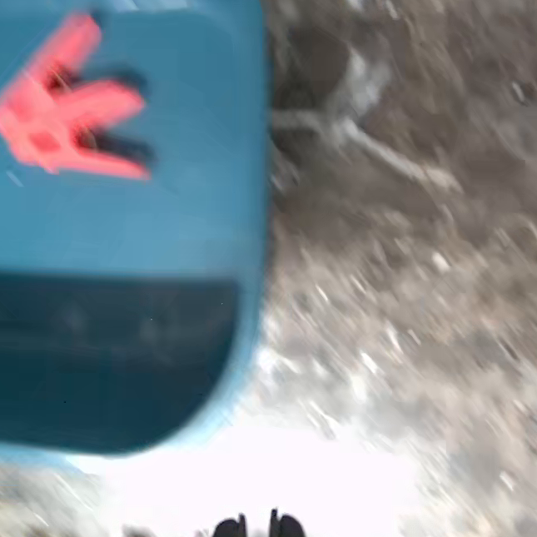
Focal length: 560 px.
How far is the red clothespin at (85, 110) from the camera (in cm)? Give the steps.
Actual size ≈ 5.5 cm
Endpoints: (14, 155), (126, 85)
Apparent size = √((126 - 14)² + (155 - 85)²) = 132 px
Depth = focal length × actual size / apparent size = 560 × 5.5 / 132 = 23.3 cm
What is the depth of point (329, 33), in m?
0.210
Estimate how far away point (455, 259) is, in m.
0.206
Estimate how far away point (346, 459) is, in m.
0.220
